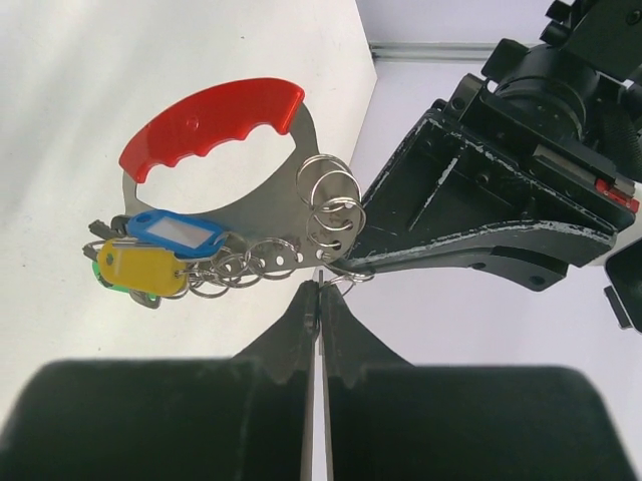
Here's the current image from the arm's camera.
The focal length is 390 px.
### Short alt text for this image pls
Gripper near a tool and keys on rings

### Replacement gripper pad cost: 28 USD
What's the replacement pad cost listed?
28 USD

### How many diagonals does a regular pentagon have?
A regular pentagon has five diagonals.

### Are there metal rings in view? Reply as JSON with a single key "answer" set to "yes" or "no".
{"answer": "yes"}

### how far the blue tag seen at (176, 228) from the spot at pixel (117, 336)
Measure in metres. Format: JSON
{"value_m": 0.296}

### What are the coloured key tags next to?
They are next to the metal plate, by its lower edge.

